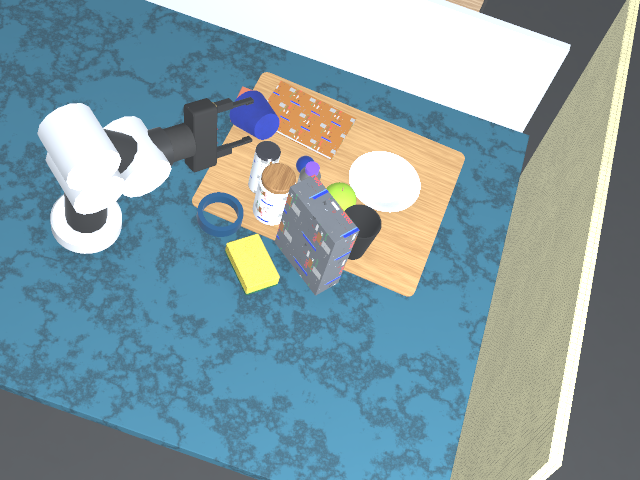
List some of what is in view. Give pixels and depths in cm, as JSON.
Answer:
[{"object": "jar", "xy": [273, 193], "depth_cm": 213.0}, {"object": "book", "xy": [309, 120], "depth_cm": 238.7}]

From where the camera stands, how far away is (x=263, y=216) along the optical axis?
2.204m

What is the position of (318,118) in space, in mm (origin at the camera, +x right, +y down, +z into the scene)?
(-3, -279, 2395)

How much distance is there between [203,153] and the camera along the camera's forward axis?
213.4 cm

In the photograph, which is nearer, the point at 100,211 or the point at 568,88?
the point at 100,211

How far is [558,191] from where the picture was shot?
2.123 meters

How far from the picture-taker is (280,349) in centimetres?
208.9

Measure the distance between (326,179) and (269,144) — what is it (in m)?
0.200

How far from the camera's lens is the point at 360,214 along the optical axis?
2.193 m

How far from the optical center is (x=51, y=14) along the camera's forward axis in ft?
7.958

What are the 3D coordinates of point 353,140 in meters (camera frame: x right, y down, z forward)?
(0.077, -0.228, 2.392)

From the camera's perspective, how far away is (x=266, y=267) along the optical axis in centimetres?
214.1

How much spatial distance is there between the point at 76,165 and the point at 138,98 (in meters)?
0.533

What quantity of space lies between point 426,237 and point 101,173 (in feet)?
2.448

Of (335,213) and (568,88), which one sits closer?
(335,213)

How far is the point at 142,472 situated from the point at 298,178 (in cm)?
107.3

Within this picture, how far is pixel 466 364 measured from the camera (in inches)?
84.55

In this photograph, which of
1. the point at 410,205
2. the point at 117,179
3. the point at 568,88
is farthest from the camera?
the point at 568,88
